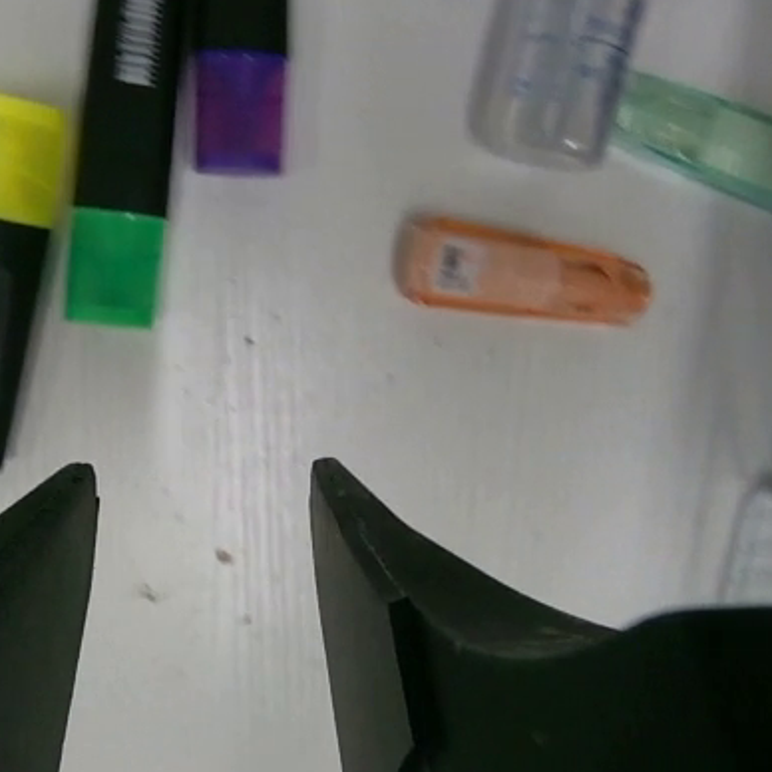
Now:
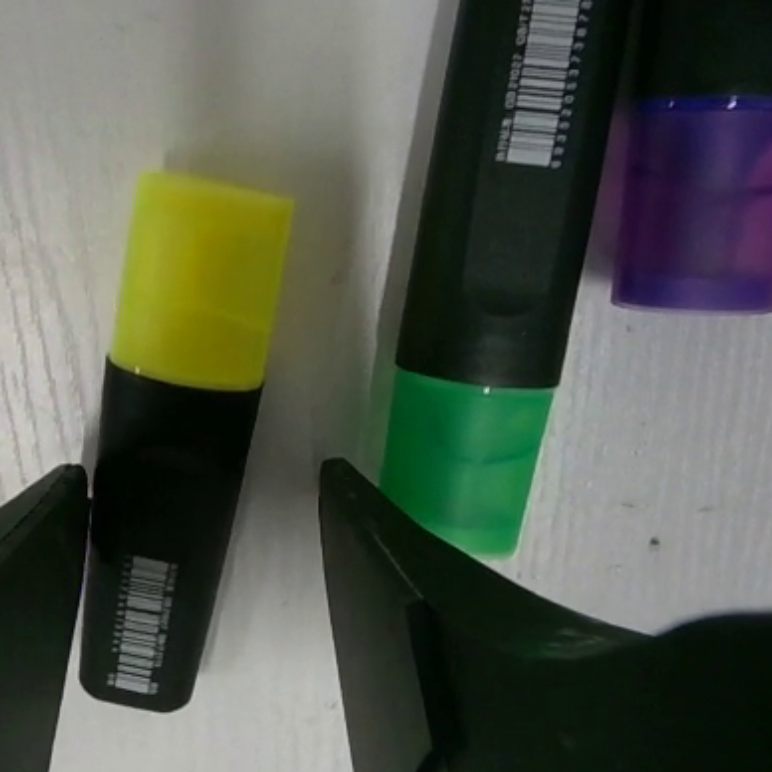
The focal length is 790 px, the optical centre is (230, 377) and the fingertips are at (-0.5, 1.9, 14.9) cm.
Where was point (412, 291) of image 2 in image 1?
[80, 158]
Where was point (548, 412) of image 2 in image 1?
[162, 237]
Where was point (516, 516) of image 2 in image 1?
[146, 300]
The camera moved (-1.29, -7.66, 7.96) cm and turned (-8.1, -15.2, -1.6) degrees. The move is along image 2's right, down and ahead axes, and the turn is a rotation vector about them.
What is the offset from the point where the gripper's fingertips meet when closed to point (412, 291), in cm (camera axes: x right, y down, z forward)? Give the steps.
In image 1: (80, 158)
Lens distortion: small
With the camera's turn undone = (80, 158) rotated by (8.1, 15.2, 1.6) degrees = (298, 34)
Parallax in y = 34 − 291 = -257 px
Pixels from centre = 34 − 377 = -343 px
Depth = (focal length × move down − pixels from centre × move ahead) ÷ parallax = (790 × (-7.66) − (-343) × 7.96) ÷ (-257) = (-6051.4 − (-2730.28)) ÷ (-257) = -3321.12 ÷ (-257) = 12.9 cm
Right of the camera = (x − centre x) × depth ÷ focal length = (412 − 230) × 12.9 ÷ 790 = 3.0 cm
Down from the camera = (y − centre y) × depth ÷ focal length = (291 − 377) × 12.9 ÷ 790 = -1.4 cm
From the fingertips = (right, down, depth) − fingertips = (3.0, -1.4, 12.9) − (-0.5, 1.9, 14.9) = (3.5, -3.3, -2.0) cm
Between the fingers? no
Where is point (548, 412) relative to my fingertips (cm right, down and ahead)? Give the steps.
In image 1: (162, 237)
Lens distortion: small
With the camera's turn undone = (162, 237) rotated by (8.1, 15.2, 1.6) degrees = (381, 116)
Parallax in y = 116 − 412 = -296 px
Pixels from centre = 116 − 377 = -261 px
Depth = (focal length × move down − pixels from centre × move ahead) ÷ parallax = (790 × (-7.66) − (-261) × 7.96) ÷ (-296) = (-6051.4 − (-2077.56)) ÷ (-296) = -3973.84 ÷ (-296) = 13.4 cm
Right of the camera = (x − centre x) × depth ÷ focal length = (548 − 230) × 13.4 ÷ 790 = 5.4 cm
Down from the camera = (y − centre y) × depth ÷ focal length = (412 − 377) × 13.4 ÷ 790 = 0.6 cm
From the fingertips = (right, down, depth) − fingertips = (5.4, 0.6, 13.4) − (-0.5, 1.9, 14.9) = (5.9, -1.3, -1.5) cm
Between the fingers? no
